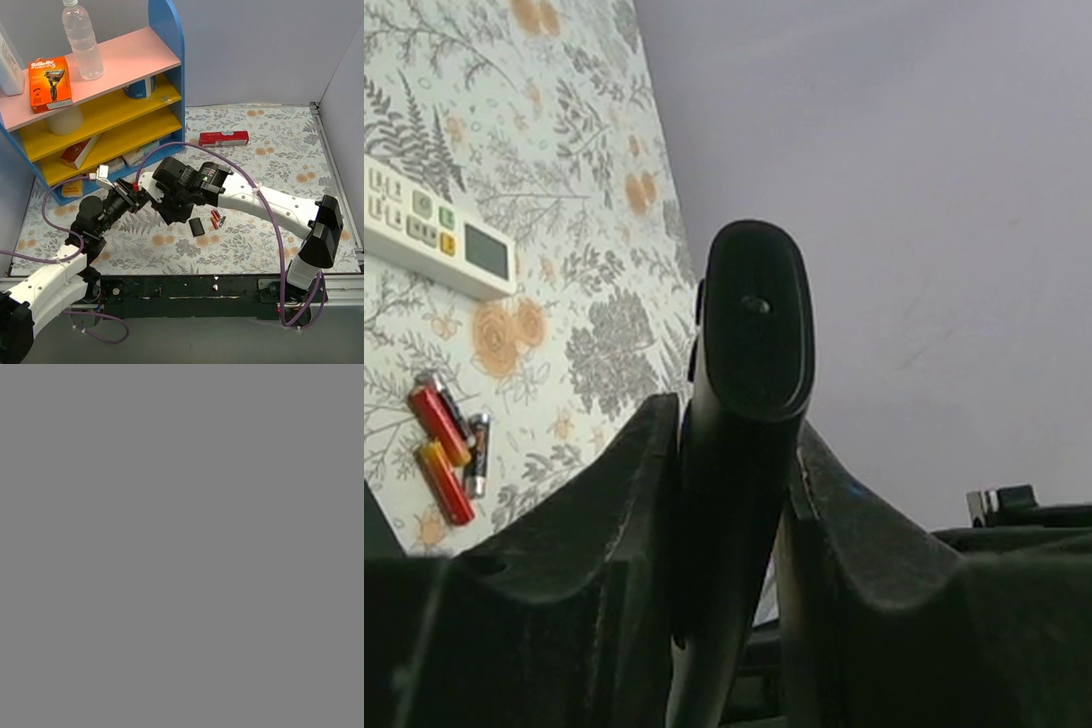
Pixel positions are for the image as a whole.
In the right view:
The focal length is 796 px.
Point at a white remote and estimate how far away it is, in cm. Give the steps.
Location: (391, 205)
Edge pixels: (372, 253), (405, 177)
Apparent size = sqrt((405 - 372)^2 + (253 - 177)^2) = 83 px
Actual size: about 3.8 cm
Depth = focal length * actual size / apparent size = 796 * 3.8 / 83 = 36.4 cm
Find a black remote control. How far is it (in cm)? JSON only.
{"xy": [753, 320], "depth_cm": 9.9}
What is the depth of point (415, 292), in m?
0.385
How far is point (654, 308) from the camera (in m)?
0.675
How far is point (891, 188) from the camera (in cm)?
79.0
